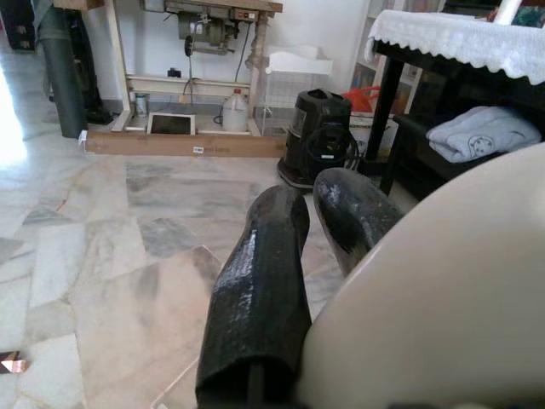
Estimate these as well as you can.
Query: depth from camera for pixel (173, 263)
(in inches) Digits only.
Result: 42.6
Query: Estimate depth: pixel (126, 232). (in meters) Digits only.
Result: 1.183
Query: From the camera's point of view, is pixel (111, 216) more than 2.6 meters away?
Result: No
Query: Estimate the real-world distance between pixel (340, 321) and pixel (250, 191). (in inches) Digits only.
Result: 57.5
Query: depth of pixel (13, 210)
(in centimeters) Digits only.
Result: 121.0
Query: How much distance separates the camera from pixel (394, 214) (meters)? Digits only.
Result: 0.085
